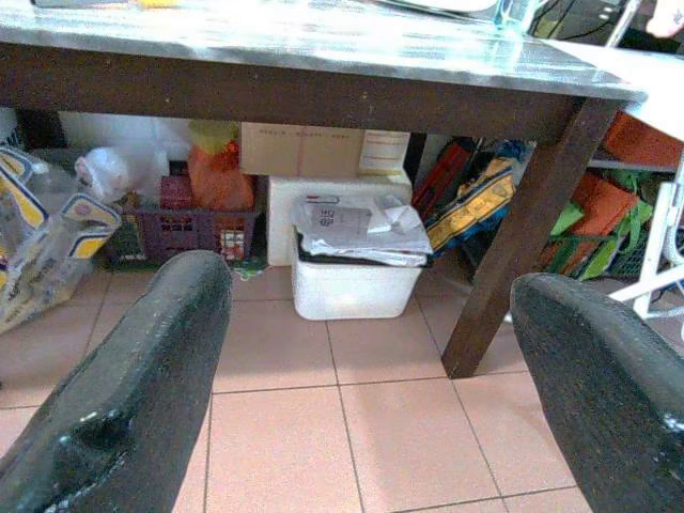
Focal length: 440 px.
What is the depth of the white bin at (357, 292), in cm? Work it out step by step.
Real size: about 30.4 cm
Edges: (291, 276), (407, 304)
Apparent size = sqrt((407 - 291)^2 + (304 - 276)^2) = 119 px
Distance from the camera = focal length * real size / apparent size = 440 * 30.4 / 119 = 112.4 cm
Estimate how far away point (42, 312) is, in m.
0.994
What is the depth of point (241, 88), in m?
0.489
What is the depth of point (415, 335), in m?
1.103
